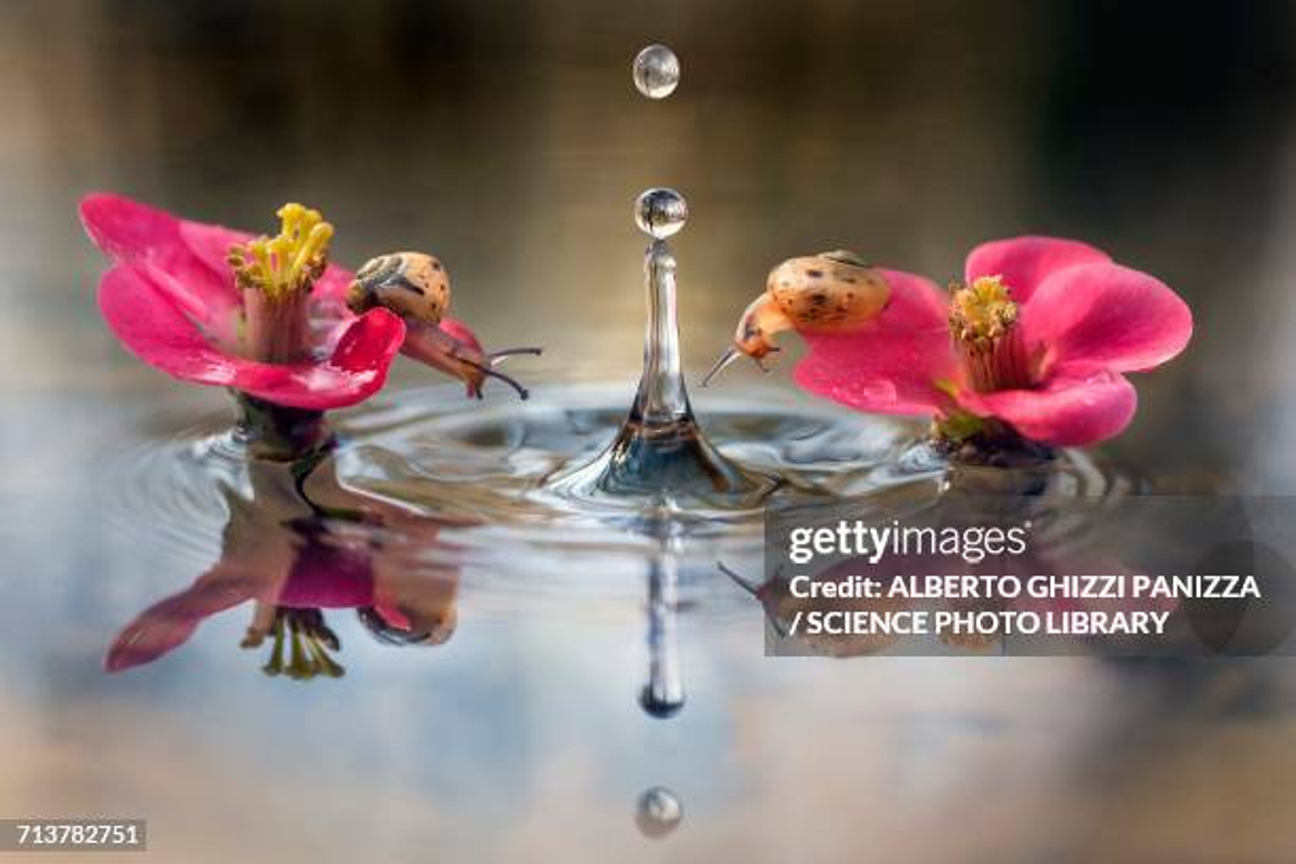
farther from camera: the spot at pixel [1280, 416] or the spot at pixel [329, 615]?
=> The farther one is the spot at pixel [1280, 416].
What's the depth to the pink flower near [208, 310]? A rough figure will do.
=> It's 27 cm away.
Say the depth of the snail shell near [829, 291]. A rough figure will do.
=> Its depth is about 26 cm.
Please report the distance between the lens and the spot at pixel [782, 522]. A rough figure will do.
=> 25 cm or so.
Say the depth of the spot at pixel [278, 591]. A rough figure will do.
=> It's roughly 23 cm from the lens.
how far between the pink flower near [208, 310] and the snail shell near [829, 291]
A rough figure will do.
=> It's about 6 cm.
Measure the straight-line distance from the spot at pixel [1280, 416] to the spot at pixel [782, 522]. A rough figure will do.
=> Best guess: 7 cm.
